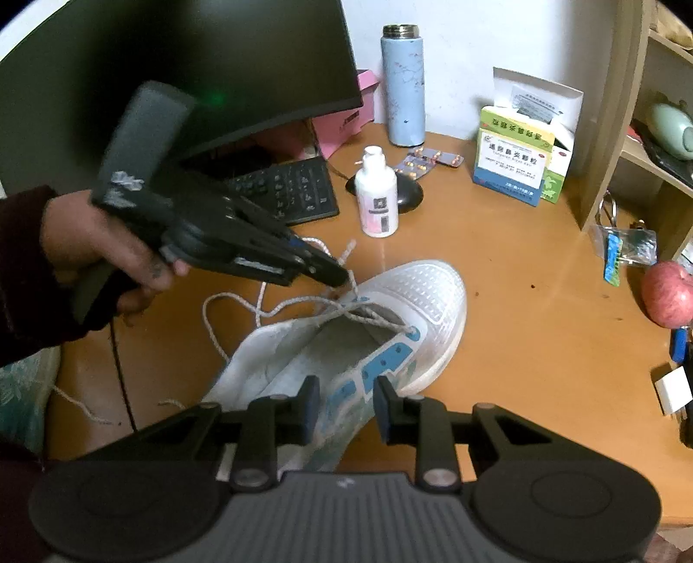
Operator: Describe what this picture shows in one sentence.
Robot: A hand holds a black gripper tool over a white shoe with loose laces, while a second black gripper is in the foreground and a monitor, keyboard, bottles and boxes are around them.
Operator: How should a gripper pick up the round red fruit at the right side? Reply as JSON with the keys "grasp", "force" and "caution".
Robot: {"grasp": "close the jaws around opposite sides of the fruit", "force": "gentle but firm", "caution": "avoid bruising it or letting it roll away"}
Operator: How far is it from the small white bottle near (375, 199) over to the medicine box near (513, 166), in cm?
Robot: Roughly 20.5 cm in a straight line.
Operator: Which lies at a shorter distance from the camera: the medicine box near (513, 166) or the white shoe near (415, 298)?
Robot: The closer one is the white shoe.
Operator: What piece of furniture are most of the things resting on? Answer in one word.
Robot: Desk
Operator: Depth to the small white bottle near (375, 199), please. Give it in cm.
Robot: Approximately 33.3 cm.
